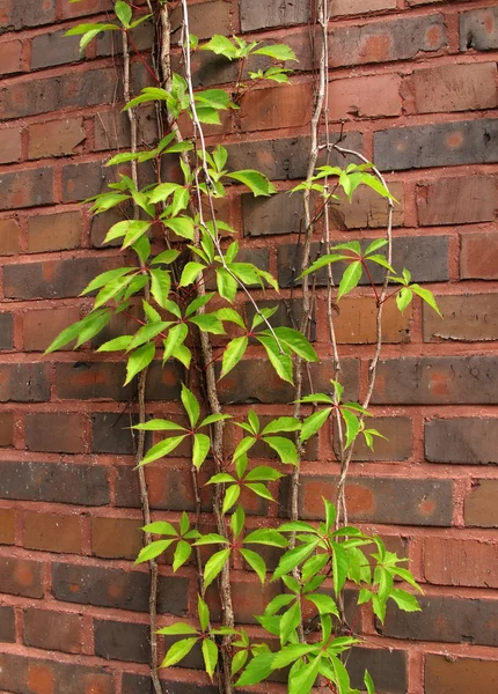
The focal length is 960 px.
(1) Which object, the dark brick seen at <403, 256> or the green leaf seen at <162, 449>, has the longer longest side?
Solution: the dark brick
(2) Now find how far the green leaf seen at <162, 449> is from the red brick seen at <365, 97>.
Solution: 0.56 m
